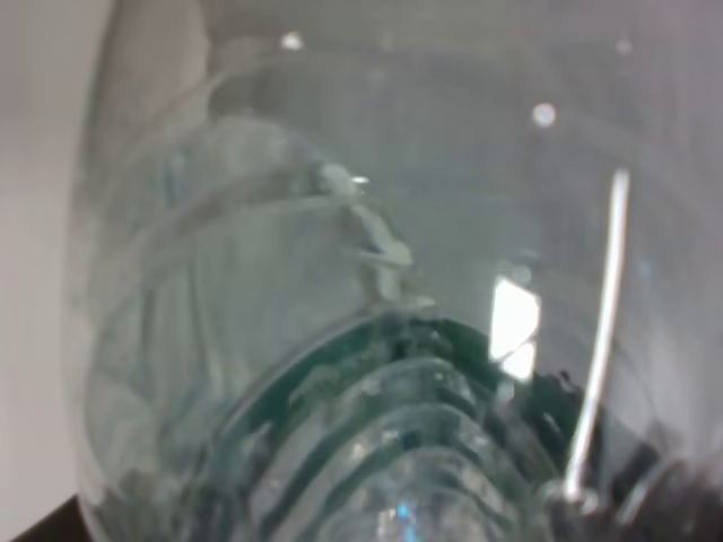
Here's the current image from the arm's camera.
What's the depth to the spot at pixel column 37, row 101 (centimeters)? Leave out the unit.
21.7
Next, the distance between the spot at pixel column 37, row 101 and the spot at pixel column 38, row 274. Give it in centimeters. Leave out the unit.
5.4
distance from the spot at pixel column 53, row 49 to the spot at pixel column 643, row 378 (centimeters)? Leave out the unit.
21.3
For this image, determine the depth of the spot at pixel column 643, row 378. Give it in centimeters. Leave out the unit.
22.0
